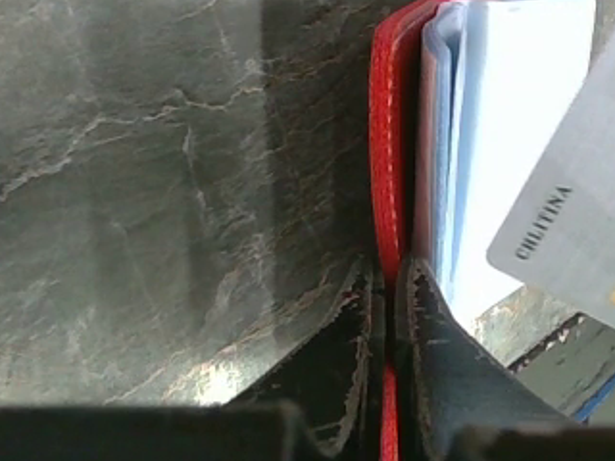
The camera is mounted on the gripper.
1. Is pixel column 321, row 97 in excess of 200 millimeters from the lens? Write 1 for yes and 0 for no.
0
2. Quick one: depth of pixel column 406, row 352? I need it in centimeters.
Roughly 9.6 centimeters.
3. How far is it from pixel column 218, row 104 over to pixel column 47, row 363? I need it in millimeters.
57 millimeters
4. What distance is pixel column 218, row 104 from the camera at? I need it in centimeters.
Somewhere near 15.0 centimeters.
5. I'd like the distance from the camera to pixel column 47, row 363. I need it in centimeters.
Depth: 14.2 centimeters.
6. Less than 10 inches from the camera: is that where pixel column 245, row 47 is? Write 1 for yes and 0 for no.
1
